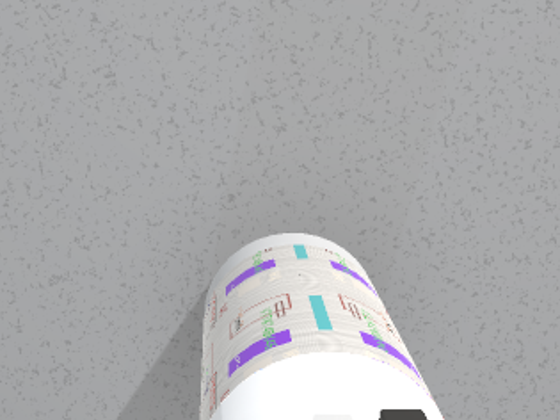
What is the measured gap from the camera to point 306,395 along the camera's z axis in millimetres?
192

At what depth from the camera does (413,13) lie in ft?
0.977

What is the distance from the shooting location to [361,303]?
255 mm

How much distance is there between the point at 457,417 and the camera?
0.340 meters

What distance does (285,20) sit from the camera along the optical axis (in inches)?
11.62

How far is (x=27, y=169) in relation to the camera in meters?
0.301

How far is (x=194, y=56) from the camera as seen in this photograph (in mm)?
296
